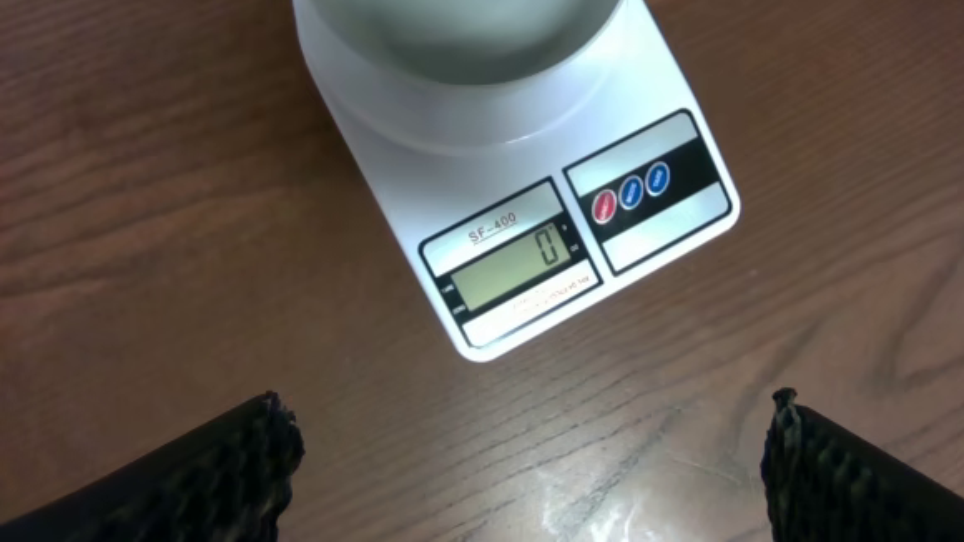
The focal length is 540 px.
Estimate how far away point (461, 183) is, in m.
0.24
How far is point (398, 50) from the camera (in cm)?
21.6
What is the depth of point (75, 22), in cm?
24.8
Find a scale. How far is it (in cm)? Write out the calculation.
Position in the image: (549, 178)
Edges: (367, 180), (657, 29)
Apparent size = sqrt((657 - 367)^2 + (180 - 29)^2) = 327 px
Actual size: about 15.0 cm
Depth = focal length * actual size / apparent size = 540 * 15.0 / 327 = 24.8 cm
